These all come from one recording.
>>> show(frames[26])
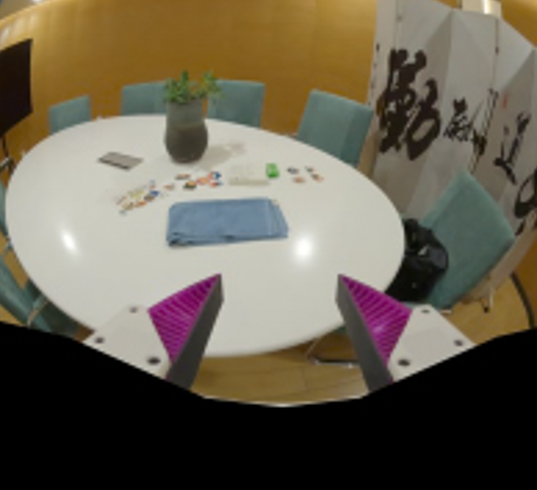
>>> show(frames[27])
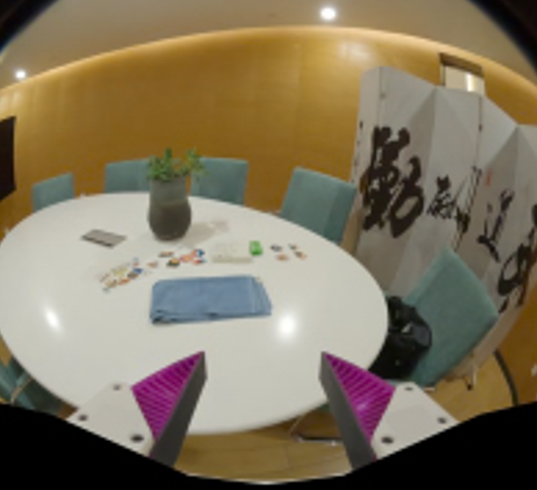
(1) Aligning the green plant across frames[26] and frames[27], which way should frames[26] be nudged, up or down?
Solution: down
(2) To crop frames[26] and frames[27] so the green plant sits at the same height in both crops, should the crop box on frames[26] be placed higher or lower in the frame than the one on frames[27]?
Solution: higher
